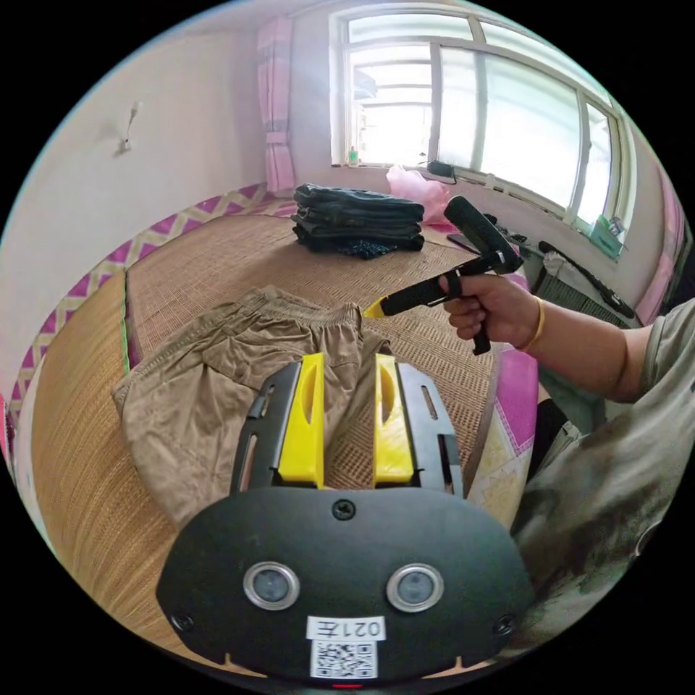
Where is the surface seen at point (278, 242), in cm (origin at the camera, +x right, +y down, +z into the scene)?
(-34.9, -55.1, 89.3)

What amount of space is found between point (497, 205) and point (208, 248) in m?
2.102

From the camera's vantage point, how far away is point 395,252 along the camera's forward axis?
31.02 inches

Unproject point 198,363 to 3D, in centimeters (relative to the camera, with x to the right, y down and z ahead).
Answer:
(-36.2, 2.1, 41.6)

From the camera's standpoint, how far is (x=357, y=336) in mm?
440

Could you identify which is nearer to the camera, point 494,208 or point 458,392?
point 458,392

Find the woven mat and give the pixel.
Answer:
[87,463]

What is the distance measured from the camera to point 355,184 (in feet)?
5.315

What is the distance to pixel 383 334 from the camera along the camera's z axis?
0.476m

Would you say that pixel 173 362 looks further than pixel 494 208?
No

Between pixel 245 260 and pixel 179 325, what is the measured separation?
0.423m

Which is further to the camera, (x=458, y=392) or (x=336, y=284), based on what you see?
(x=336, y=284)

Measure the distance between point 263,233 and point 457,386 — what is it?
4.122 feet

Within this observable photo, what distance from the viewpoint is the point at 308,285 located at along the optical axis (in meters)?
0.612

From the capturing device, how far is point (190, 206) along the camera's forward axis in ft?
4.438

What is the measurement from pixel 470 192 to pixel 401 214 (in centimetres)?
112.6

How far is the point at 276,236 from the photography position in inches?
38.24

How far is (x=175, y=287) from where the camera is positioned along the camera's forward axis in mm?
665
